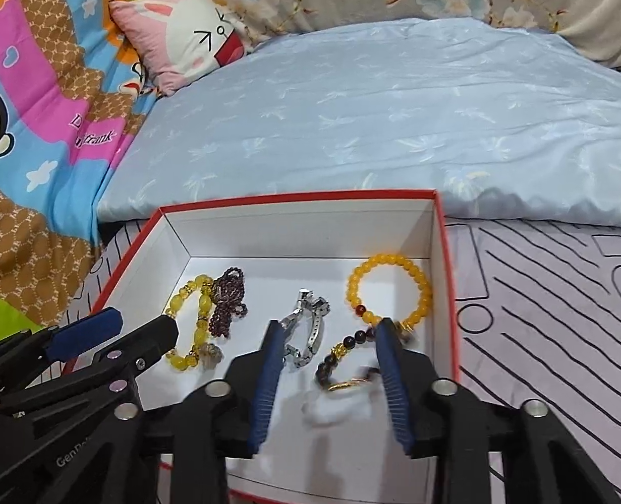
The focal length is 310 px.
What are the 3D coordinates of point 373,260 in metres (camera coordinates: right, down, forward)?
(0.048, 0.006, 0.236)

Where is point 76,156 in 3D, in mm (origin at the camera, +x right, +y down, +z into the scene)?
(-403, -162, 407)

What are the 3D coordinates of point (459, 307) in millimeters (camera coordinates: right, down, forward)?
(103, 38, 197)

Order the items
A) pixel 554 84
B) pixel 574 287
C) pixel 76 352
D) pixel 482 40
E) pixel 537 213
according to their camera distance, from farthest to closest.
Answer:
pixel 482 40 → pixel 554 84 → pixel 537 213 → pixel 574 287 → pixel 76 352

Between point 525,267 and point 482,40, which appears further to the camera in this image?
point 482,40

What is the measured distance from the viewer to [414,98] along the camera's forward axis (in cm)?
36.7

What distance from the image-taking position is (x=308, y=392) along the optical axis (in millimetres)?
182

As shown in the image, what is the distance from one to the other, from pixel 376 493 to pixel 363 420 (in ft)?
0.15

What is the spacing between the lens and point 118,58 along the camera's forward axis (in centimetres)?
57.1

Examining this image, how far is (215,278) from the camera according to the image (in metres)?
0.27

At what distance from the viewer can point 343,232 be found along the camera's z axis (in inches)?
9.10

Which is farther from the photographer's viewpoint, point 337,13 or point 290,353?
point 337,13

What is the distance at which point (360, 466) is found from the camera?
143 millimetres

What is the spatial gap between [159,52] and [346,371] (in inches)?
33.32

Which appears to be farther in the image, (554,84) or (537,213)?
(554,84)

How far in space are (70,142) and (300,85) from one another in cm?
41.7

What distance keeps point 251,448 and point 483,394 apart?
0.15 m

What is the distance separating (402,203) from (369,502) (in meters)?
0.19

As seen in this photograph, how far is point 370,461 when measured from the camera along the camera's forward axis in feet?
0.47

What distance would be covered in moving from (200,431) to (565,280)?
25.4 centimetres

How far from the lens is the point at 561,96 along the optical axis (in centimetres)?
33.9

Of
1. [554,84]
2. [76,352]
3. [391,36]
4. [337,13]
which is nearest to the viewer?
[76,352]

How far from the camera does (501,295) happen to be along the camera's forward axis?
0.19 metres
